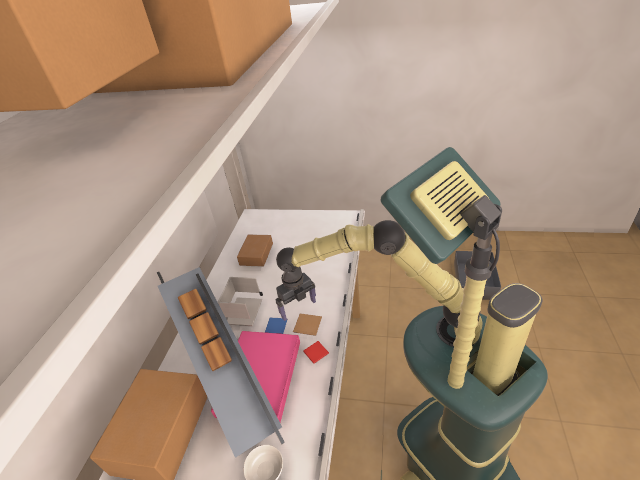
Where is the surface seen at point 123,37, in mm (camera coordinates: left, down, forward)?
(352, -362, 707)

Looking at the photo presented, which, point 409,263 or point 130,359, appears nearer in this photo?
point 409,263

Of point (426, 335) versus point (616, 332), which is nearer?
point (426, 335)

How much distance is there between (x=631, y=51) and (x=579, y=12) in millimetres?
408

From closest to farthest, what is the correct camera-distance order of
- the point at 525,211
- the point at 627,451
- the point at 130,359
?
the point at 130,359 → the point at 627,451 → the point at 525,211

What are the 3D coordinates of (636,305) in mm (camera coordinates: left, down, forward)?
(-2047, 424, 2556)

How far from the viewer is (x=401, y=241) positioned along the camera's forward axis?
3.578ft

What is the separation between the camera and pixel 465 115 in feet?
8.906

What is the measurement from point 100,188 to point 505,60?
2.613 metres

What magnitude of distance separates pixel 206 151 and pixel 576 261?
10.264 ft

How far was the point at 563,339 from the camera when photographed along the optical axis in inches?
95.28

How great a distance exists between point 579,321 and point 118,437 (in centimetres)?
261.1

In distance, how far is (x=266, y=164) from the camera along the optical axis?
3.234 m

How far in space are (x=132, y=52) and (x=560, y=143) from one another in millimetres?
2849

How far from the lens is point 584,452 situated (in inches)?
75.93

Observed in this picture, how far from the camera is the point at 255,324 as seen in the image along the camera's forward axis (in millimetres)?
1671

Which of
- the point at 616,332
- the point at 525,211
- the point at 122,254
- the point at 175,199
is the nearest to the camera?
the point at 122,254

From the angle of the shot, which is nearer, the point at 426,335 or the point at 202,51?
the point at 202,51

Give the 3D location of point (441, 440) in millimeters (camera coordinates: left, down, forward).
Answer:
(-470, 775, 1526)

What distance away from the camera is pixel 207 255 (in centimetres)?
268.7

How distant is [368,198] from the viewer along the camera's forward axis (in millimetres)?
3279

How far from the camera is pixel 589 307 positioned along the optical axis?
2.582m

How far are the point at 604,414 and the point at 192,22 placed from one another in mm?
2534
